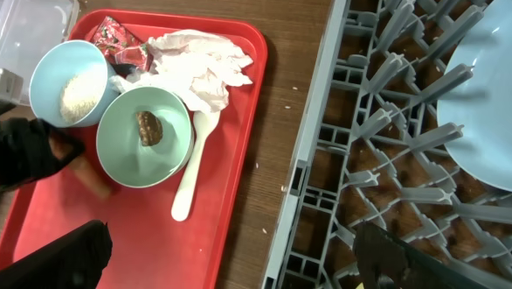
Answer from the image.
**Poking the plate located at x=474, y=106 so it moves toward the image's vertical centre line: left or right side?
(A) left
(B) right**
(B)

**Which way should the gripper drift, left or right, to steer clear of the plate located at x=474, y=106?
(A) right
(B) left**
(B)

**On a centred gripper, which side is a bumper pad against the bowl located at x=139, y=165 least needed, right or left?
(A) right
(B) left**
(A)

